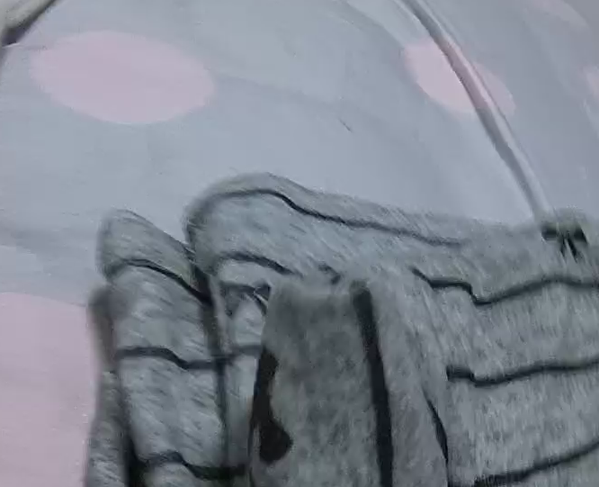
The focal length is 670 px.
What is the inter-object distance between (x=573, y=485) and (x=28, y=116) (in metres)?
0.220

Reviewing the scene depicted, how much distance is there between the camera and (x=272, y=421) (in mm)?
122

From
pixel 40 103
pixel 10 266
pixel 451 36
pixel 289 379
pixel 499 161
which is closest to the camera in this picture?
pixel 289 379

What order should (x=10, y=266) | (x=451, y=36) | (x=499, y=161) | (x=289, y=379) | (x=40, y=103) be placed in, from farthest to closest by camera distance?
1. (x=451, y=36)
2. (x=499, y=161)
3. (x=40, y=103)
4. (x=10, y=266)
5. (x=289, y=379)

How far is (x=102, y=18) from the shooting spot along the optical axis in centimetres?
29.3

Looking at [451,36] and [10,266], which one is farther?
[451,36]

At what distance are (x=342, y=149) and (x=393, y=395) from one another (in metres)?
0.162

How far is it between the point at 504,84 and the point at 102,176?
0.857 ft

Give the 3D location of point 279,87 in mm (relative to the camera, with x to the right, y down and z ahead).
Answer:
(-8, -69, 293)

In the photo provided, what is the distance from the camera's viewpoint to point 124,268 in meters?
0.170

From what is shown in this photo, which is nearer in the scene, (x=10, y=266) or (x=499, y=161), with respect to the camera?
(x=10, y=266)

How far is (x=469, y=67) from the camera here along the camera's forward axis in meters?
0.376

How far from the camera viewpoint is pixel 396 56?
1.165 ft

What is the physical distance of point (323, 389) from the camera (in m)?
0.123

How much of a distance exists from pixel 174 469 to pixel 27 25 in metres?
0.206

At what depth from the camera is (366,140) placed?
0.283 meters

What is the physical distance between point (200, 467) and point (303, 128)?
0.171m

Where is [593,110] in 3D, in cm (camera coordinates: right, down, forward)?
(19.3, -9.7, 41.5)

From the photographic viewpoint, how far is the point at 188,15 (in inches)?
12.50

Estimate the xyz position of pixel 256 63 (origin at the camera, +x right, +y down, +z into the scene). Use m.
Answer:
(-0.019, -0.084, 0.303)

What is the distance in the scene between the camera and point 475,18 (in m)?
0.450

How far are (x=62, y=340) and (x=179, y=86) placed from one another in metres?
0.136

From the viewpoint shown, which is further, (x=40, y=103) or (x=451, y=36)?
(x=451, y=36)
